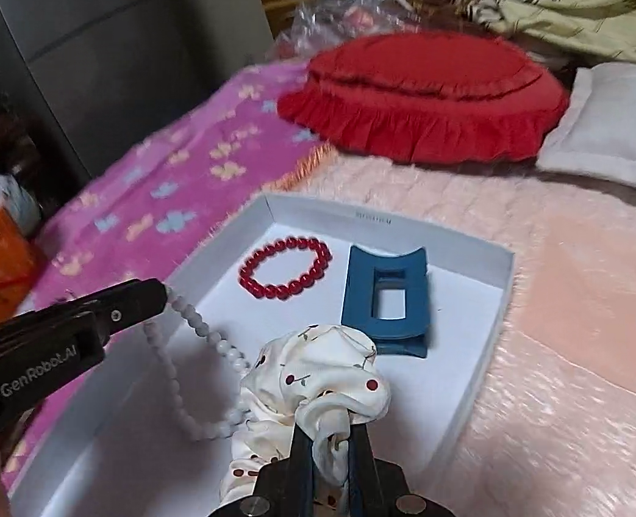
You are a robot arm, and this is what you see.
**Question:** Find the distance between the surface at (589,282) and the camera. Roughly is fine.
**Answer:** approximately 21 cm

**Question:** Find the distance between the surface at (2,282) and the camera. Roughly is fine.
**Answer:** approximately 35 cm

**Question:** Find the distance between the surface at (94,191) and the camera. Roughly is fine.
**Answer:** approximately 55 cm

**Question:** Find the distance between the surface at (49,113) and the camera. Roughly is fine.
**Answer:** approximately 84 cm

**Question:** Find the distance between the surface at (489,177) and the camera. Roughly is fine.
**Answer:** approximately 31 cm

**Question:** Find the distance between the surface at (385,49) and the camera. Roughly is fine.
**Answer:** approximately 40 cm

